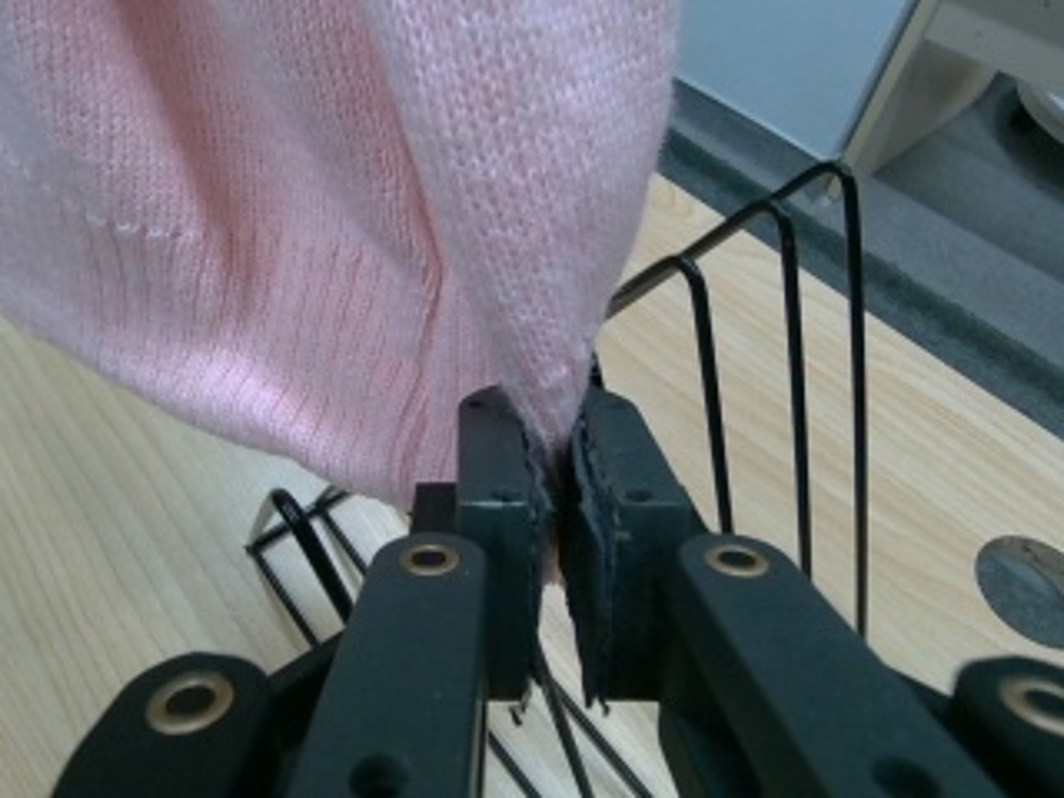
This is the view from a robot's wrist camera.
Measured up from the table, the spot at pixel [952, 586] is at 0 cm.
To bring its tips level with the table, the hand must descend 19 cm.
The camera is 28 cm above the table.
